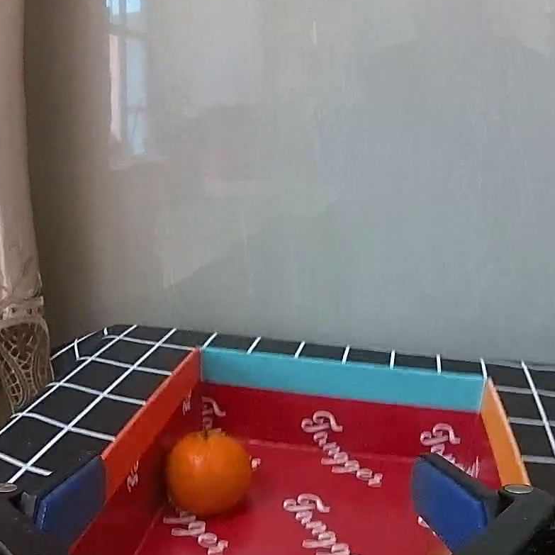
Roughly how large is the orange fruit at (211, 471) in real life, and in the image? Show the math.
Physical size: about 4.1 cm
Endpoints: (165, 478), (250, 467)
Size in pixels = sqrt((250 - 165)^2 + (478 - 467)^2) = 86 px
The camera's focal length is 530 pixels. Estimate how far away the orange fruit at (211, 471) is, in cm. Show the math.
Depth = focal length * physical size / size in pixels = 530 * 4.1 / 86 = 25.3 cm
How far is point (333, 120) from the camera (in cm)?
42.7
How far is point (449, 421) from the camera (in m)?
0.279
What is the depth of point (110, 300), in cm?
53.7
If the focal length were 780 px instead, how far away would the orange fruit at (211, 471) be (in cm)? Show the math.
Depth = focal length * physical size / size in pixels = 780 * 4.1 / 86 = 37.2 cm
